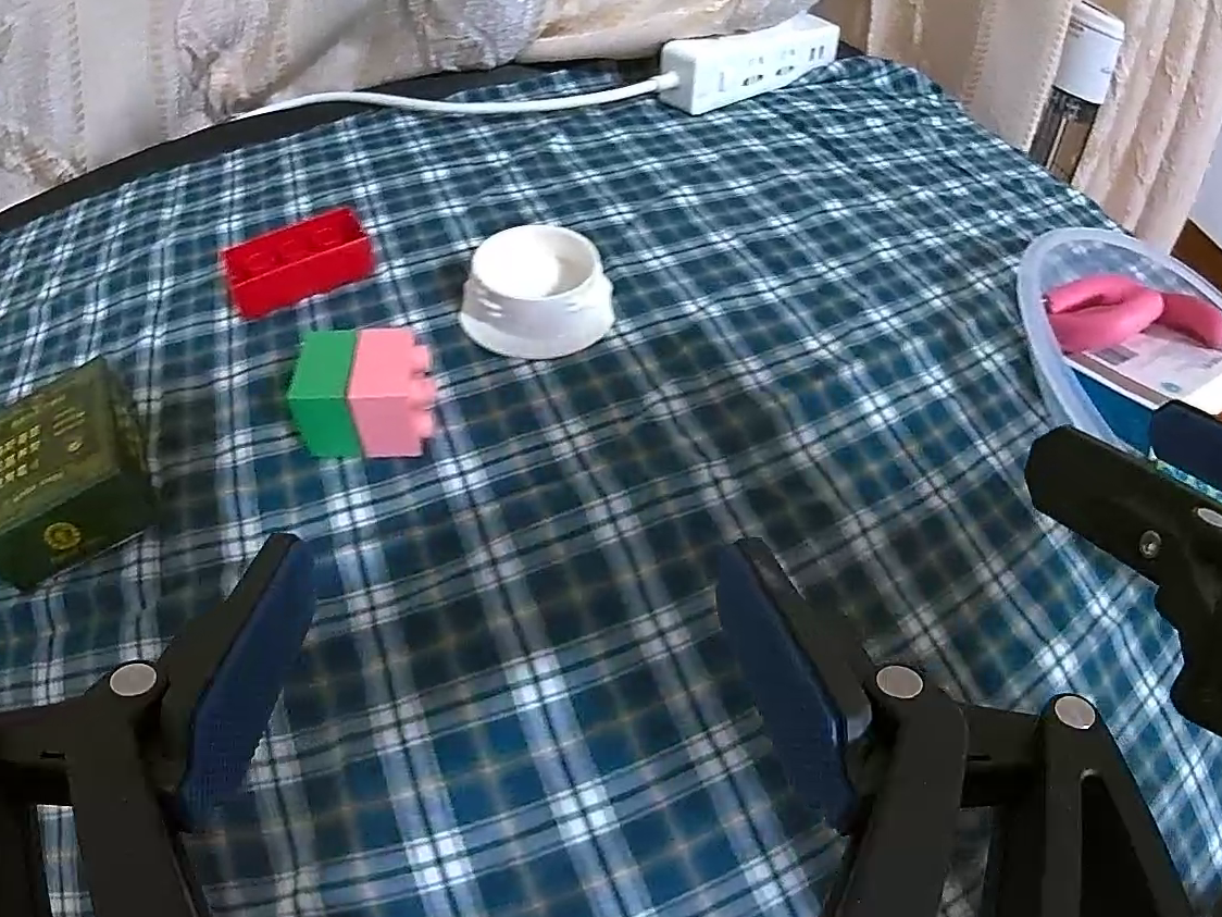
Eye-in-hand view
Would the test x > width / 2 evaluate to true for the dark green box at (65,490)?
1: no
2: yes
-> 1
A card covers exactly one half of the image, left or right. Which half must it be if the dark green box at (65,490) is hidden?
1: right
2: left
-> 2
